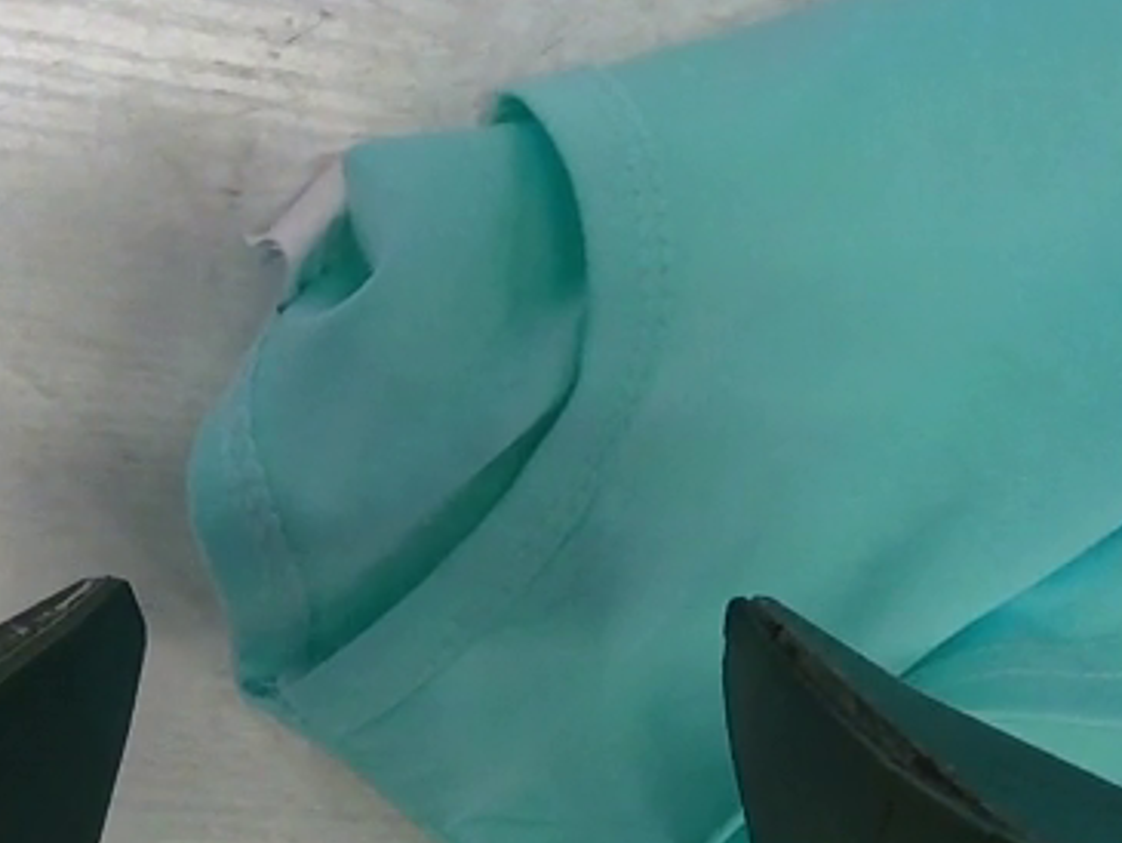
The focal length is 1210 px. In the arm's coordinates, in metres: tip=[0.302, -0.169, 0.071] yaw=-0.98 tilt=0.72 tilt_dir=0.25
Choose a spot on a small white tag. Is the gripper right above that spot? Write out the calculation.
Small white tag: at (312, 210)
Spot straight below the gripper: (374, 547)
Offset right in the image ≈ -0.005 m
Offset up in the image ≈ 0.049 m
Image right, in the arm's axes = (cos(yaw), sin(yaw)) = (cos(-0.98), sin(-0.98)) = (0.557, -0.830)
Image up, in the arm's axes = (-sin(yaw), cos(yaw)) = (0.830, 0.557)
Move = offset right × image right + offset up × image up = -0.005 × (0.557, -0.830) + 0.049 × (0.830, 0.557) = (0.038, 0.031) m
Goal = tip + move = (0.302, -0.169) + (0.038, 0.031) = (0.340, -0.138) m
Length of the move = √(0.038² + 0.031²) = 0.049 m
Lined up (within 0.02 m)? 0.049 ≥ 0.02, so no
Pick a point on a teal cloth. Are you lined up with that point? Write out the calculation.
Teal cloth: at (982, 309)
Spot straight below the gripper: (374, 547)
Offset right in the image ≈ 0.104 m
Offset up in the image ≈ 0.034 m
Image right, in the arm's axes = (cos(yaw), sin(yaw)) = (cos(-0.98), sin(-0.98)) = (0.557, -0.830)
Image up, in the arm's axes = (-sin(yaw), cos(yaw)) = (0.830, 0.557)
Move = offset right × image right + offset up × image up = 0.104 × (0.557, -0.830) + 0.034 × (0.830, 0.557) = (0.086, -0.067) m
Goal = tip + move = (0.302, -0.169) + (0.086, -0.067) = (0.388, -0.236) m
Length of the move = √(0.086² + (-0.067)²) = 0.109 m
Lined up (within 0.02 m)? 0.109 ≥ 0.02, so no
